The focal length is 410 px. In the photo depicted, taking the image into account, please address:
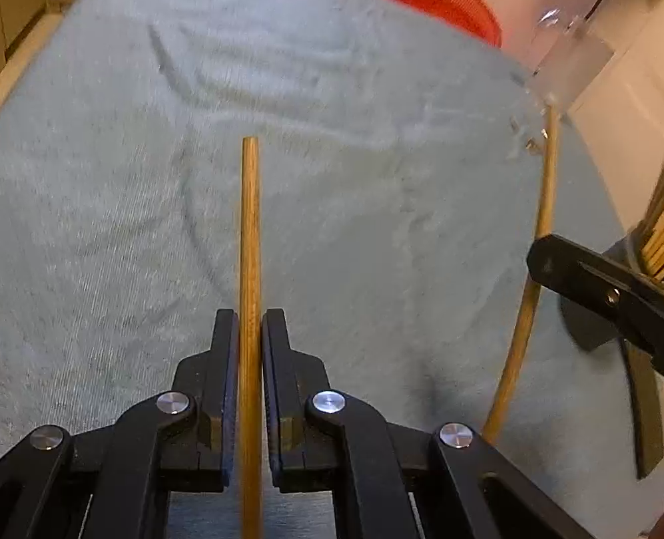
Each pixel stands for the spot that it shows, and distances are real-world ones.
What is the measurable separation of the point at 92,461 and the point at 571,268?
153mm

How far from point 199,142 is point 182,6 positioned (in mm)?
187

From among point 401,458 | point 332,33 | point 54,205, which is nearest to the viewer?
point 401,458

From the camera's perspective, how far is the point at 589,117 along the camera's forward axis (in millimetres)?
640

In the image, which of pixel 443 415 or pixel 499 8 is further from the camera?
pixel 499 8

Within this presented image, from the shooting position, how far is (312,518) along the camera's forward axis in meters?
0.182

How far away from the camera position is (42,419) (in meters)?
0.148

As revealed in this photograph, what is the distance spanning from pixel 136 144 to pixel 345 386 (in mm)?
198

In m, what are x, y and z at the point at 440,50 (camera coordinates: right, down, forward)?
(0.155, -0.277, 0.468)

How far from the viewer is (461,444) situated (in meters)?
0.072

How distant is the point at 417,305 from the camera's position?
268 millimetres

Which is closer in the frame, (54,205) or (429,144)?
(54,205)

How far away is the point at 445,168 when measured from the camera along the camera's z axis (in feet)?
1.138

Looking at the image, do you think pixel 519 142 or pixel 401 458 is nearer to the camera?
pixel 401 458

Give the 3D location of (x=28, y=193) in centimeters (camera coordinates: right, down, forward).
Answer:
(-17.5, -4.0, 18.7)

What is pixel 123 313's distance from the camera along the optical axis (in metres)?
0.188

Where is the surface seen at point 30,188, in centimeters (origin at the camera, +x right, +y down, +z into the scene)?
(-17.5, -4.4, 18.9)

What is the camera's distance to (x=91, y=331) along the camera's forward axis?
0.177 m

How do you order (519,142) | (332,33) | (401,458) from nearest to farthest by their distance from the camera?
(401,458) < (332,33) < (519,142)

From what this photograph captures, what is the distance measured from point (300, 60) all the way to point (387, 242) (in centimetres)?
19.1

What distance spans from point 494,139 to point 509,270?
0.168 meters

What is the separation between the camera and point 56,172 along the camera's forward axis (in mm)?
200

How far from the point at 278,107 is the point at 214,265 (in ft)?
0.484
